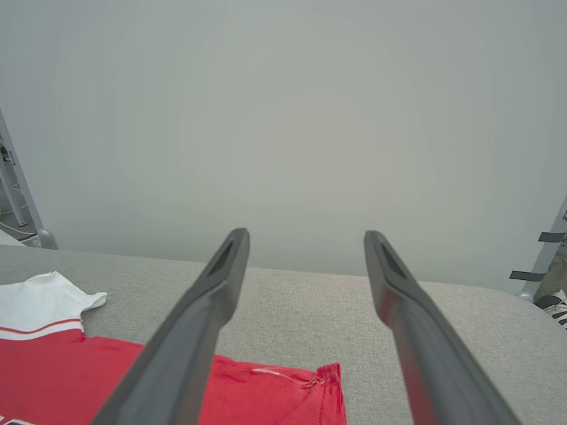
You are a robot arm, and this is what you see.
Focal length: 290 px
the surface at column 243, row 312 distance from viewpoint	34.0 cm
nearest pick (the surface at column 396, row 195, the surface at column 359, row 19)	the surface at column 359, row 19
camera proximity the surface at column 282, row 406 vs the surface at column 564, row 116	the surface at column 282, row 406
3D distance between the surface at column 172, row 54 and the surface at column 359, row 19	29.8 cm
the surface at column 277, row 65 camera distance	45.7 cm
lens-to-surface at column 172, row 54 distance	47.2 cm
